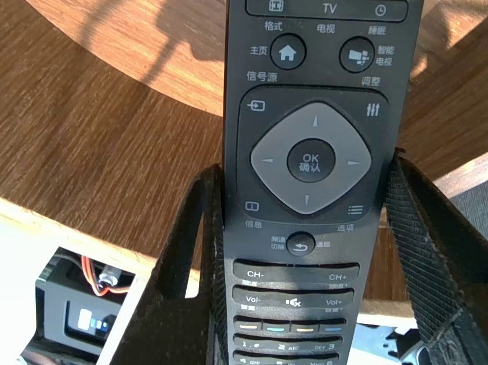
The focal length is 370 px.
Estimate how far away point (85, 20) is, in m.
0.207
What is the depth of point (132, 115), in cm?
22.2
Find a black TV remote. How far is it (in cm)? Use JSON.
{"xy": [325, 7], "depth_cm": 8.8}
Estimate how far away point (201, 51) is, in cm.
20.8
